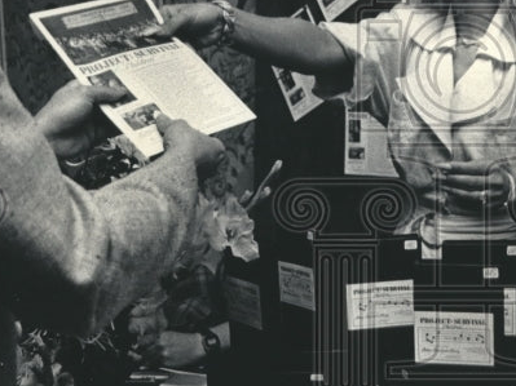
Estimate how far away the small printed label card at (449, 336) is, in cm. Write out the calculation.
Opposite edges: (413, 339), (494, 339)
Physical size ≈ 11.3 cm
Size in pixels = 494 - 413 = 81 px
Focal length ≈ 930 px
Distance = focal length * physical size / size in pixels = 930 * 11.3 / 81 = 129.7 cm
